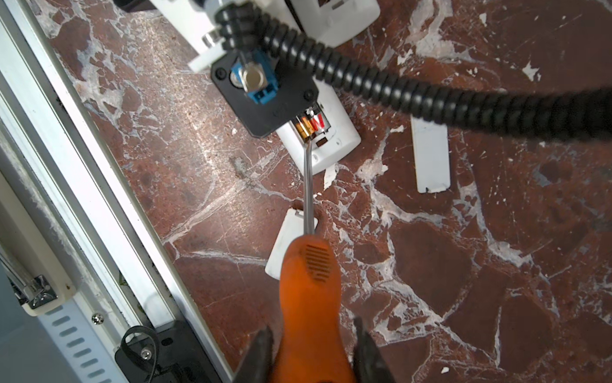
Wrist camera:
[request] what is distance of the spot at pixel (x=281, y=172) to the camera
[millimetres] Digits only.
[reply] 233
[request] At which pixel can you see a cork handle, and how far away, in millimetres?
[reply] not in frame
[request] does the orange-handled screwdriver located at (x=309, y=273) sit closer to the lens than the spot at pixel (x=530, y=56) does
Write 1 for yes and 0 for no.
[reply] 1
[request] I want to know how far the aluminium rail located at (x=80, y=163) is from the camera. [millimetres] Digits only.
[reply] 235
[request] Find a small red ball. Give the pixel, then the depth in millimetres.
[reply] not visible
